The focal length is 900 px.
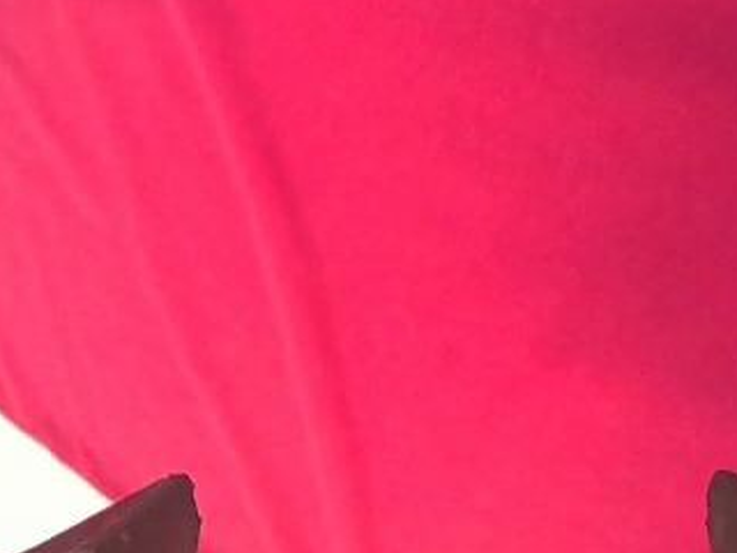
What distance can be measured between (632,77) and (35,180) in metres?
0.27

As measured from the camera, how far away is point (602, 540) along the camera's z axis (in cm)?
27.4

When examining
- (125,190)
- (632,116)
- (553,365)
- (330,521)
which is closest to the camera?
(632,116)

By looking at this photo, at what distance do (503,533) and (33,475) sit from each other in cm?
27.9

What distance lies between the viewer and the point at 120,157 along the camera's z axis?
1.235 feet

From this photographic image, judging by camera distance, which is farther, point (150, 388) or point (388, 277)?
point (150, 388)

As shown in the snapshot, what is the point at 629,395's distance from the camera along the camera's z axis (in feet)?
0.85

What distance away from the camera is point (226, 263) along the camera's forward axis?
1.154 ft

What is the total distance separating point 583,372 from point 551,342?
0.01m

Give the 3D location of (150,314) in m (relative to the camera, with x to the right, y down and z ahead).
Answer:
(-0.090, 0.017, 0.385)

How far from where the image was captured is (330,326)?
0.33m

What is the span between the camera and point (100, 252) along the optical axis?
1.303 feet

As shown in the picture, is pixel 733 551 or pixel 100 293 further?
pixel 100 293

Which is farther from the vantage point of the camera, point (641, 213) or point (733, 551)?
point (641, 213)

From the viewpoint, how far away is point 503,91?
0.27 meters

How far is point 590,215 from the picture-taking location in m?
0.26

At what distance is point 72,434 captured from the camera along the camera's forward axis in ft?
1.44

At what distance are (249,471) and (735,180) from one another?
0.736 ft

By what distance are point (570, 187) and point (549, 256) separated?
2.2cm

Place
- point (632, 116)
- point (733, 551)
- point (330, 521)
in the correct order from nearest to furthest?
1. point (733, 551)
2. point (632, 116)
3. point (330, 521)

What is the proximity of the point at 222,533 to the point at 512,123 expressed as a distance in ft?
0.73

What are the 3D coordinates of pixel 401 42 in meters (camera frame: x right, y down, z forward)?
(0.011, -0.071, 0.286)

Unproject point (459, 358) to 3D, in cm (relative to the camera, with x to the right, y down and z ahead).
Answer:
(3.0, 2.7, 29.5)
